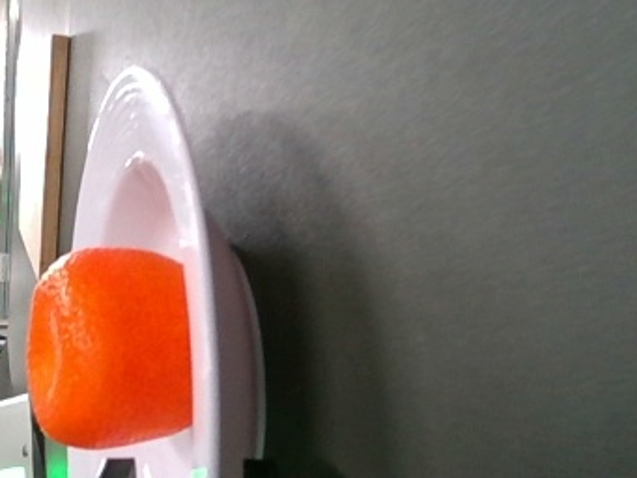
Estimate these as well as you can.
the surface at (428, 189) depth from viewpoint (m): 0.149
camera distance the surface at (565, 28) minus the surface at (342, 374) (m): -0.056
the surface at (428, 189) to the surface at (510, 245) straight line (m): 0.026
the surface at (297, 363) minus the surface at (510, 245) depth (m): 0.068
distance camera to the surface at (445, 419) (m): 0.141
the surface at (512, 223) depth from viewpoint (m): 0.128
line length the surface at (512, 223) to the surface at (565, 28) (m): 0.032
